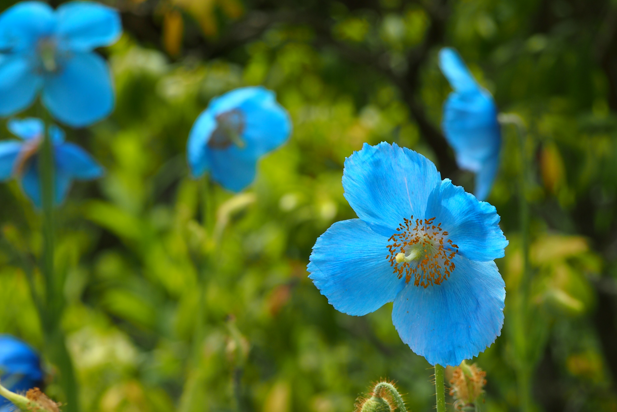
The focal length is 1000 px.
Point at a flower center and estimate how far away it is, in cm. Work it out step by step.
Pixel: (421, 252)
Edges: (399, 226), (445, 279)
Apparent size = √((445 - 399)² + (279 - 226)²) = 70 px
True size ≈ 2.7 cm
Distance = focal length × true size / apparent size = 1000 × 2.7 / 70 = 38.6 cm
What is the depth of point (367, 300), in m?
0.38
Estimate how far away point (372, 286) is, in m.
0.38
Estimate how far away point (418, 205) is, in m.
0.38
